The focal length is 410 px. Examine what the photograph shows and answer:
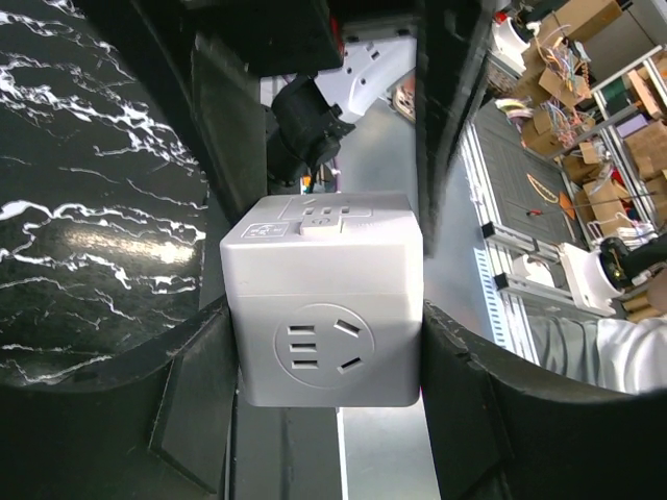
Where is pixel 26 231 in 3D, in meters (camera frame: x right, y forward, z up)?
(-0.274, 0.357, 0.020)

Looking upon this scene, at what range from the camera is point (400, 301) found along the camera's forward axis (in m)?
0.116

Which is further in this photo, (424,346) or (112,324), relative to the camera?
(112,324)

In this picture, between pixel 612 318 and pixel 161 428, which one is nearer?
pixel 161 428

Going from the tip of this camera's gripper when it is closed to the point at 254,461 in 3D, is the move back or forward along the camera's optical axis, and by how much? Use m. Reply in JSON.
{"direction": "forward", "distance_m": 0.242}

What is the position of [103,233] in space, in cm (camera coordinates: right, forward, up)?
(-22.7, 39.5, 2.0)

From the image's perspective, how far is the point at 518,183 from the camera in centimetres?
298.4

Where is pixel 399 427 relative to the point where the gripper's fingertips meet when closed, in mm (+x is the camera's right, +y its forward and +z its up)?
(83, 361, -200)

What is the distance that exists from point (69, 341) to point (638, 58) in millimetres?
4612

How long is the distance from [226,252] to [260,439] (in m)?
0.344

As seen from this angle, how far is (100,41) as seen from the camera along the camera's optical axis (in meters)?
0.479

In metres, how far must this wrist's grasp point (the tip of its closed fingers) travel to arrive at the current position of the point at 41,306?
0.316

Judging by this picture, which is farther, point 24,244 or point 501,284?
point 501,284

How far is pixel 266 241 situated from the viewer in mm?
115

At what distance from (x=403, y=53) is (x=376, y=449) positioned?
435 mm

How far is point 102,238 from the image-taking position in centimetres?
39.3

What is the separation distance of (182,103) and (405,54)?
1.069 ft

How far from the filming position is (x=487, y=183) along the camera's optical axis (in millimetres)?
910

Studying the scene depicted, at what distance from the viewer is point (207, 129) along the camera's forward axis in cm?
13.3

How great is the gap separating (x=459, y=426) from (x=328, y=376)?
0.145 feet

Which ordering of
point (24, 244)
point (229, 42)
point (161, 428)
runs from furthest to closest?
1. point (24, 244)
2. point (229, 42)
3. point (161, 428)

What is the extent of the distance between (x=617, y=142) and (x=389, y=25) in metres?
4.000

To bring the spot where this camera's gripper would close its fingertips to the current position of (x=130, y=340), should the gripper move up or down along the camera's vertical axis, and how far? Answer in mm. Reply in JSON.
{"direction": "down", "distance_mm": 60}

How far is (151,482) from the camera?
7.3cm

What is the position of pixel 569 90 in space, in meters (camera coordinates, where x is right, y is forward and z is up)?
(1.997, 3.424, 1.396)

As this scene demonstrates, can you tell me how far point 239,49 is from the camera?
0.489 feet

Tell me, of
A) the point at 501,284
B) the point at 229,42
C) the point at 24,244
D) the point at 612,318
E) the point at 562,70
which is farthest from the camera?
the point at 562,70
